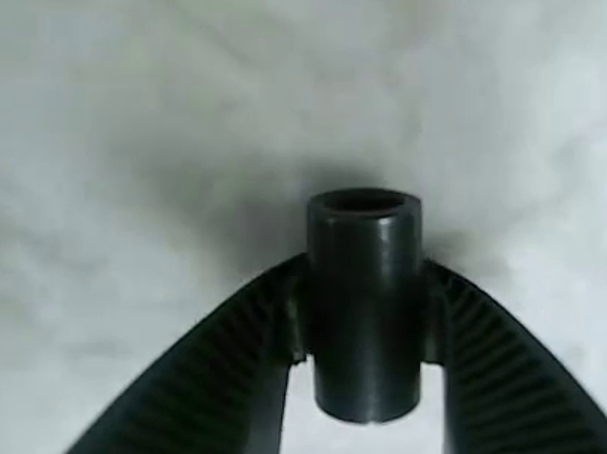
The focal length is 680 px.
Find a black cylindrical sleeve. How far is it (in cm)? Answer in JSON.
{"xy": [365, 296], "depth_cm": 10.3}
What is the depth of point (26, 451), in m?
0.124
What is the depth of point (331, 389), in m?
0.112
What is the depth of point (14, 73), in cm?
10.0
